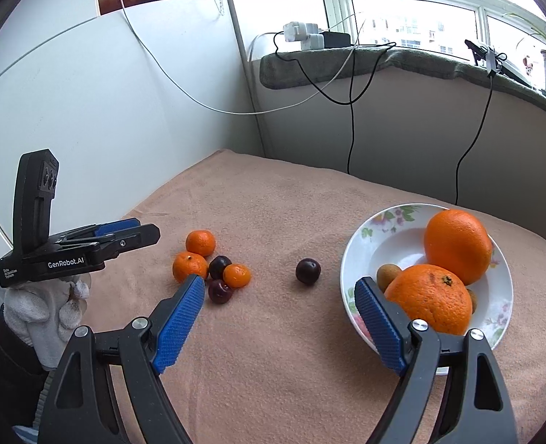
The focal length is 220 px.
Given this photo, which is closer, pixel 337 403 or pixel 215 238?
pixel 337 403

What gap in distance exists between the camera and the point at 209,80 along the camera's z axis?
407 mm

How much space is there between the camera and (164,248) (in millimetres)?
290

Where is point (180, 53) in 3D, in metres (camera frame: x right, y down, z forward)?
(-0.188, -0.334, 0.326)

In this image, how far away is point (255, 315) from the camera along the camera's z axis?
0.646 ft

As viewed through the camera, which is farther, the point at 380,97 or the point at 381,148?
the point at 381,148

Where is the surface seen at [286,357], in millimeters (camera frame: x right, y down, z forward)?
(10, 111, 160)

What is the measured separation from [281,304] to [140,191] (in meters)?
0.344

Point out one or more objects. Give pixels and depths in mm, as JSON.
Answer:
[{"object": "floral plate", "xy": [353, 251], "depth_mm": 194}, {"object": "peach towel", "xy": [276, 370], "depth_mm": 152}, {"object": "lone dark plum", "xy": [307, 270], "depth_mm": 205}, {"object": "small brownish fruit", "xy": [387, 275], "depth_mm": 171}]

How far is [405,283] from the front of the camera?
0.126 meters

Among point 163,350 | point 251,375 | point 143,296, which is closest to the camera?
point 163,350

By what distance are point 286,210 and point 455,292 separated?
0.739 feet

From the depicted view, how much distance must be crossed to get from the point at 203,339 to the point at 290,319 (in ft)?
0.277

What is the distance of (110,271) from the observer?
27.0 cm

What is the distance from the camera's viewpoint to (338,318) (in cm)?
17.8

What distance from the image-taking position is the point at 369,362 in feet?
0.461

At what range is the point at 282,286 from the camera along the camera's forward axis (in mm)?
216

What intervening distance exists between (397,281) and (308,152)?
0.439 meters
